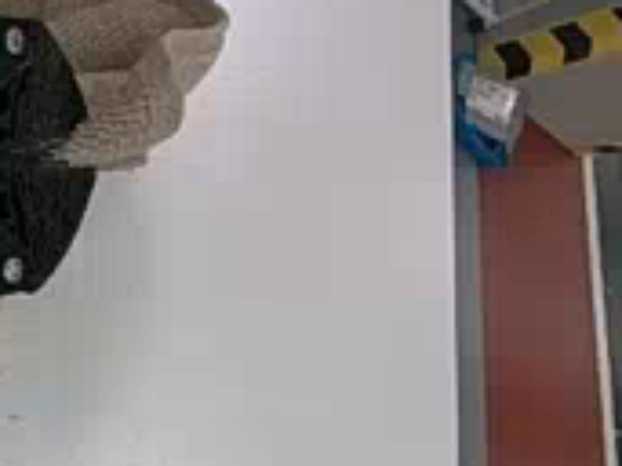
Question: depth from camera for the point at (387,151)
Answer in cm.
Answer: 44.6 cm

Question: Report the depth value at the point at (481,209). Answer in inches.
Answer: 89.5 in

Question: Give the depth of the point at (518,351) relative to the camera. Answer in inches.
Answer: 91.2 in

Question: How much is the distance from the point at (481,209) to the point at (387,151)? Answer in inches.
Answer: 74.1 in

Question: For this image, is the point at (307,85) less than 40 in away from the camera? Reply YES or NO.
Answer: YES

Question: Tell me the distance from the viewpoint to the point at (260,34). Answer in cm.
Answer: 38.0 cm

